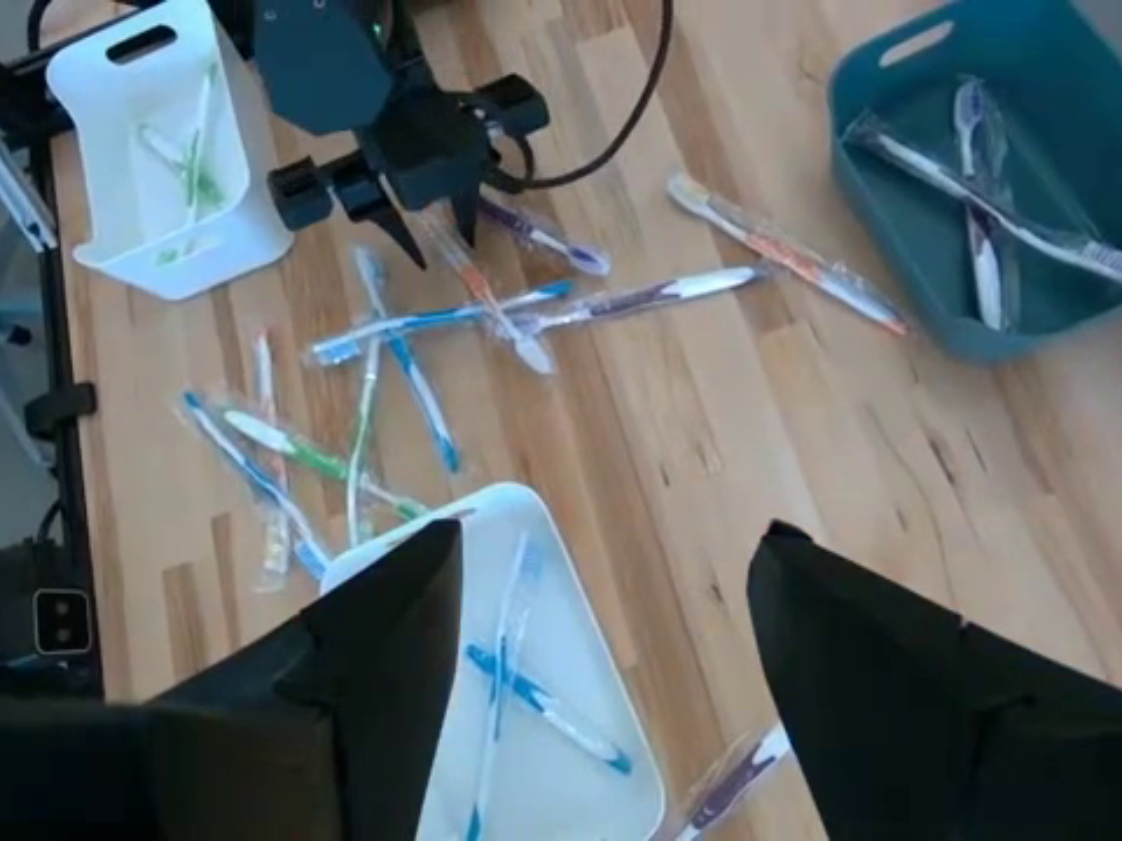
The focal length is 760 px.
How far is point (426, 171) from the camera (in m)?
0.41
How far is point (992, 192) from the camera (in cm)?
47.2
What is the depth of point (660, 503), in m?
0.48
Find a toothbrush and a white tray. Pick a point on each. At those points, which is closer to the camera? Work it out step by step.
Toothbrush: at (751, 230), depth ~ 51.1 cm
White tray: at (564, 797), depth ~ 44.4 cm
Comparison: 44.4 < 51.1
Answer: white tray
